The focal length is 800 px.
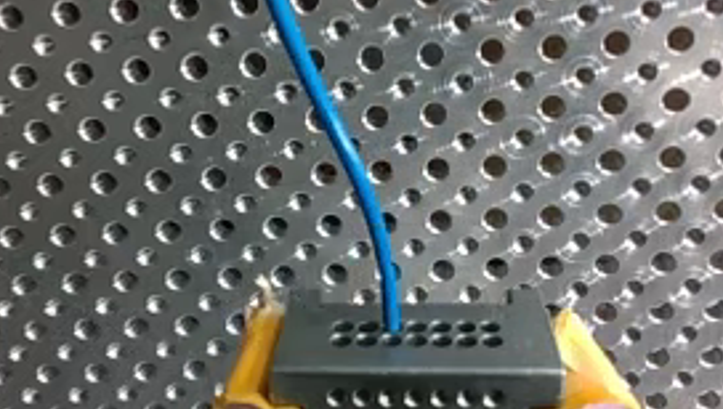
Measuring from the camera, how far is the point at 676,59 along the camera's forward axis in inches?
10.15

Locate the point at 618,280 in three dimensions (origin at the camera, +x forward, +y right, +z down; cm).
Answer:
(28.9, 9.4, 2.8)

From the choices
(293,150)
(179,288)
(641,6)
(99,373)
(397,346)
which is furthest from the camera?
(99,373)

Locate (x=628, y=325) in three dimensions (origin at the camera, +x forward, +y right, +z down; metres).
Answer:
(0.295, 0.100, 0.045)

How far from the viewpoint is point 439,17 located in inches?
10.28

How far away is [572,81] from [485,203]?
0.05 m

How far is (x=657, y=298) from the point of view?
29.0cm

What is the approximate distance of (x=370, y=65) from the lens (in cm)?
27.2

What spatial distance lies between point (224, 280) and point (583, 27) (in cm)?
15.9

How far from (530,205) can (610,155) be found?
3.2 cm

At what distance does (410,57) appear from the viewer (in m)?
0.27

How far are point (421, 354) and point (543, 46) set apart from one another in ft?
0.56

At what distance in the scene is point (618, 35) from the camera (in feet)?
0.85

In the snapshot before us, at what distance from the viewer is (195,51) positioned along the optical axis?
27.4 cm

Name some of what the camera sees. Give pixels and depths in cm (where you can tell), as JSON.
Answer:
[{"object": "blue cable", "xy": [322, 110]}, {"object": "dark grey connector", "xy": [415, 370], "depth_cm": 11.6}]

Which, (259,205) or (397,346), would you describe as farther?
(259,205)

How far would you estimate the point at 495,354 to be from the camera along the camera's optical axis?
119mm

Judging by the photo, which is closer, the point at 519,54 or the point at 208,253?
the point at 519,54
